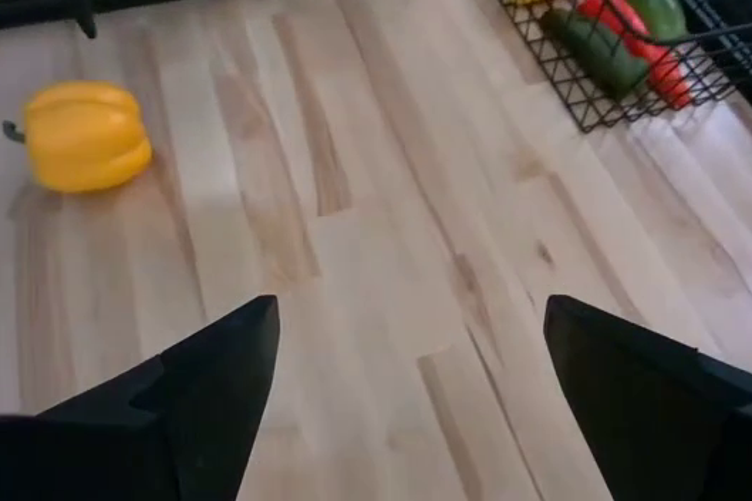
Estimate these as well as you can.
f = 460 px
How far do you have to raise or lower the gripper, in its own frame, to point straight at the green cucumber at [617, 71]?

Move 0.053 m up.

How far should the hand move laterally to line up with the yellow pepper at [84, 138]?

From here, 0.213 m left.

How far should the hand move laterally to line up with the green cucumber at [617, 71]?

From here, 0.208 m right.

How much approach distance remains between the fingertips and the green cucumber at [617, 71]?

0.354 m along the approach axis.

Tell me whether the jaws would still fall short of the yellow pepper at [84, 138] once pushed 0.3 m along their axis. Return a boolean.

False

